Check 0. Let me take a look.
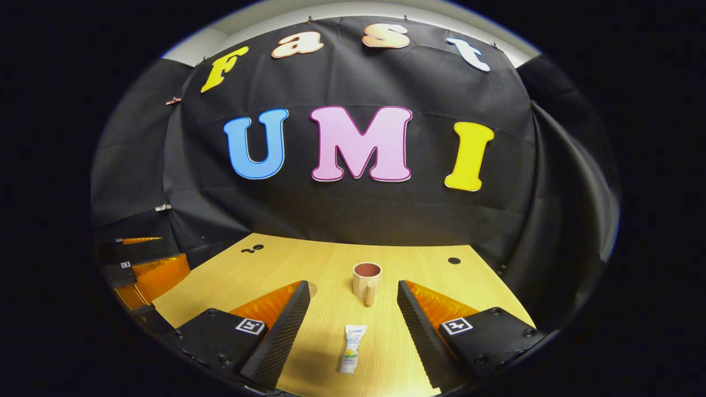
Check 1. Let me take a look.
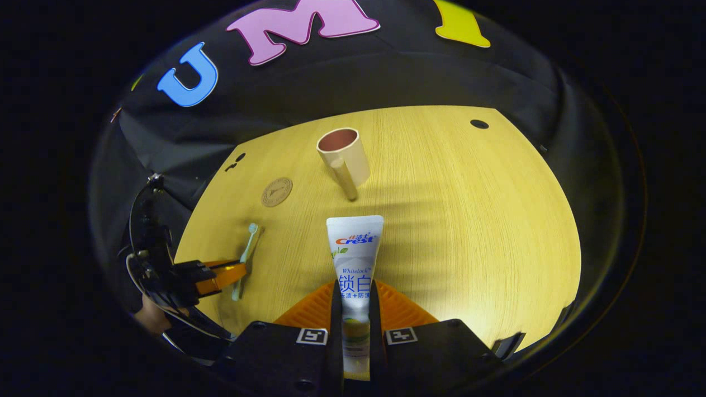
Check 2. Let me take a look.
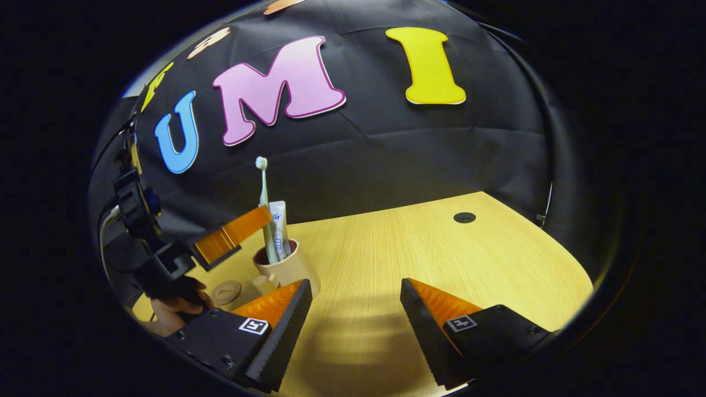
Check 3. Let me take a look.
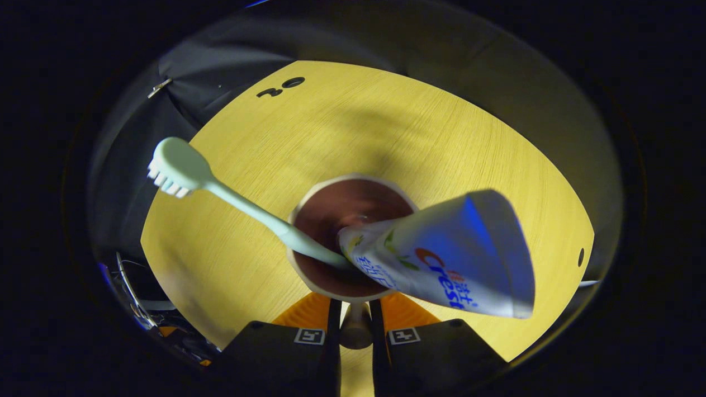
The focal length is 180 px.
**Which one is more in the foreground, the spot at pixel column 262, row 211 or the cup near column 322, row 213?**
The spot at pixel column 262, row 211

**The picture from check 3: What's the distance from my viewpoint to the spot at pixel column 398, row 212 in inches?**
4.3 in

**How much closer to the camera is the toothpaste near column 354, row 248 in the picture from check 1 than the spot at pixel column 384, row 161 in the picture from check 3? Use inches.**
3.5 in

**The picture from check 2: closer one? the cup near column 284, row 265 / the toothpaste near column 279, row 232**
The cup

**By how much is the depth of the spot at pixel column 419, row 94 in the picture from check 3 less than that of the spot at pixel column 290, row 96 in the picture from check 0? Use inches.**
9.8 in

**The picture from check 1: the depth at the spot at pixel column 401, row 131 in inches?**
17.1 in

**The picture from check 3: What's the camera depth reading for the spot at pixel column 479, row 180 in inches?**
8.2 in

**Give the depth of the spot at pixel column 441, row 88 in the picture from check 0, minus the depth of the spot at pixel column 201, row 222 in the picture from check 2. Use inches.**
-4.9 in

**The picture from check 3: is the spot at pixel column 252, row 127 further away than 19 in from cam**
No

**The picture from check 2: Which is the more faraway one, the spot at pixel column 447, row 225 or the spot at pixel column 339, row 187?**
The spot at pixel column 339, row 187

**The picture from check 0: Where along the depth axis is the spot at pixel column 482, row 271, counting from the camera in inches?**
17.9 in

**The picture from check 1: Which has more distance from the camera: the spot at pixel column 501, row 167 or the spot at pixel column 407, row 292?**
The spot at pixel column 501, row 167

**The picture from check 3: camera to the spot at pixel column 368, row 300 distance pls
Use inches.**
3.2 in

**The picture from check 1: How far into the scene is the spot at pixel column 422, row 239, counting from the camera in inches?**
9.9 in

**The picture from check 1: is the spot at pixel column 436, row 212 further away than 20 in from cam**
No

